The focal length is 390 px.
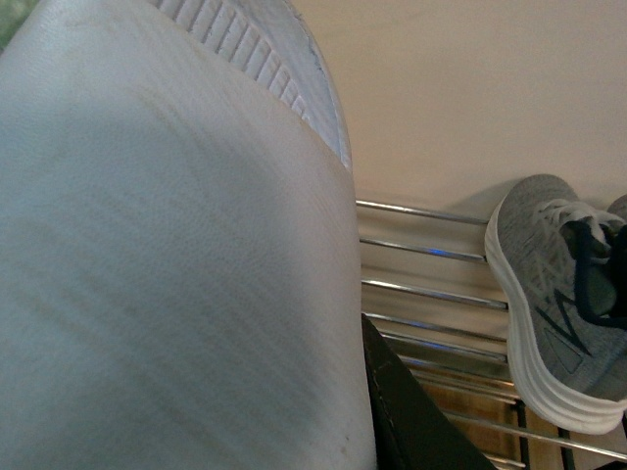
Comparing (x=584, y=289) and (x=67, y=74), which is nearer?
(x=67, y=74)

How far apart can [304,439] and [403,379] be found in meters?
0.02

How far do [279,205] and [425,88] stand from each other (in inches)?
14.78

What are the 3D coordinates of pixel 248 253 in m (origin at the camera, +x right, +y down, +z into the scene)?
(-0.011, 0.002, 0.065)

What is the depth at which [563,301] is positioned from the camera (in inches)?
11.26

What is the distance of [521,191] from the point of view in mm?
409

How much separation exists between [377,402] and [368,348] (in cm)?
1.3

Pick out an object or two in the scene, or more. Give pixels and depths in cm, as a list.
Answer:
- grey sneaker [554,305]: 29.3 cm

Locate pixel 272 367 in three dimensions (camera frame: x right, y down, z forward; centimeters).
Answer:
(-0.7, 2.0, 6.2)

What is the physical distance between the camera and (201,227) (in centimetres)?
6.3

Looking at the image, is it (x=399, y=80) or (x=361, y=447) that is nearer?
(x=361, y=447)

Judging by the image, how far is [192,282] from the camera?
61 millimetres

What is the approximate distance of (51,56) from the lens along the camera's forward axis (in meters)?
0.07

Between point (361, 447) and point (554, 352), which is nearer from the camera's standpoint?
point (361, 447)

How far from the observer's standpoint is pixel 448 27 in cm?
35.0

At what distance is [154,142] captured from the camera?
0.07 meters

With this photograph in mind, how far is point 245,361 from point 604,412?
318 millimetres

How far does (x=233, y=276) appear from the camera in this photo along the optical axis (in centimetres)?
6.3
